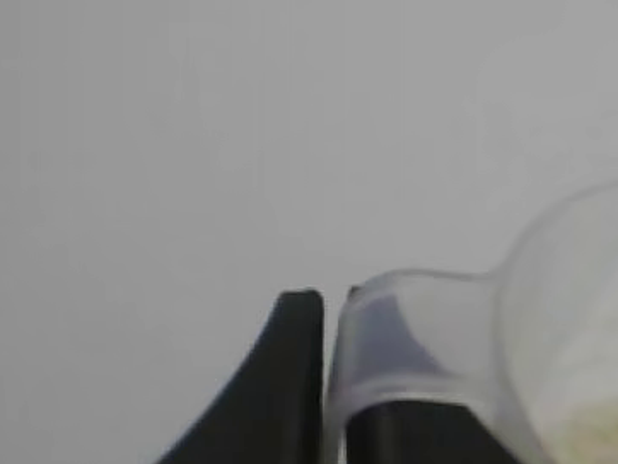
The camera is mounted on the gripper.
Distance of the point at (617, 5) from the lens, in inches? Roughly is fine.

About 20 in.

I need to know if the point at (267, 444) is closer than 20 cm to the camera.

Yes.

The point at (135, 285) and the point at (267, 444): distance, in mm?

Close to 377 mm.

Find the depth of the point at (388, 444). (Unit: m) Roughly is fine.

The camera is 0.08 m from the point at (388, 444).

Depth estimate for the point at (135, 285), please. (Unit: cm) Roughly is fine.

45 cm, roughly.

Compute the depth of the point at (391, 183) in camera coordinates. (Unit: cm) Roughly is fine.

I'd estimate 47 cm.

